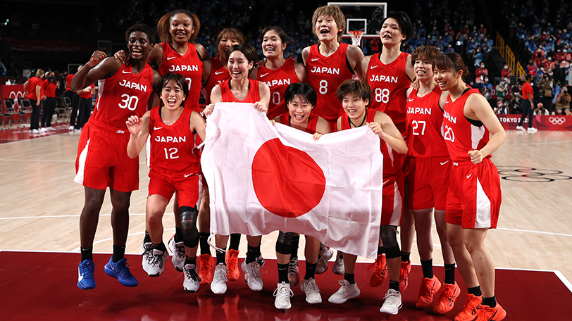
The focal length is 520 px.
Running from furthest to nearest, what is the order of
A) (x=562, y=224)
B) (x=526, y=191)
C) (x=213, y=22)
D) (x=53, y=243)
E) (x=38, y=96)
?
(x=213, y=22), (x=38, y=96), (x=526, y=191), (x=562, y=224), (x=53, y=243)

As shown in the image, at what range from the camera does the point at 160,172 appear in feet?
12.6

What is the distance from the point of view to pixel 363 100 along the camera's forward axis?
360 centimetres

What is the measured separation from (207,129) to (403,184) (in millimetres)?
1476

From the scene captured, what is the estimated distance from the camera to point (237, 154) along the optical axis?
12.3 ft

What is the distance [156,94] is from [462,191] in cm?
238

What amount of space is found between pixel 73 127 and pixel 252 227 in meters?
14.0

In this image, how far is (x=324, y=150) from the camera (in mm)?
3713

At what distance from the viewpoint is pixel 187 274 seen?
3.86m

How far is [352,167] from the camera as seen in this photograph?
3.67 metres

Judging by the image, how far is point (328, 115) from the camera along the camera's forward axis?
4.32m

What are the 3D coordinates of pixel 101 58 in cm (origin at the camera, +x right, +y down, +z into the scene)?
(-133, -74, 376)

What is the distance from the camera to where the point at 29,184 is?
26.8 ft

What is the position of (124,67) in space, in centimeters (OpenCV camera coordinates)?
(-120, -69, 385)

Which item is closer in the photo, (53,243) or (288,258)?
(288,258)

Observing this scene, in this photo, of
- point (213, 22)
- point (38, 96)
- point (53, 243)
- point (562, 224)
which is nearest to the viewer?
point (53, 243)

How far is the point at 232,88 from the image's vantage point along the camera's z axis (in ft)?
12.9

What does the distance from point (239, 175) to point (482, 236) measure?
170 cm

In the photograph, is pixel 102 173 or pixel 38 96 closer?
pixel 102 173

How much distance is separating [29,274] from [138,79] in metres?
1.83

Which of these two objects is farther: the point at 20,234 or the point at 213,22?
the point at 213,22

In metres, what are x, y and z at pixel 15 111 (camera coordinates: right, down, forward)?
(-9.11, -1.65, 17.48)

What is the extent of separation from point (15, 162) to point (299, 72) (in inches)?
320
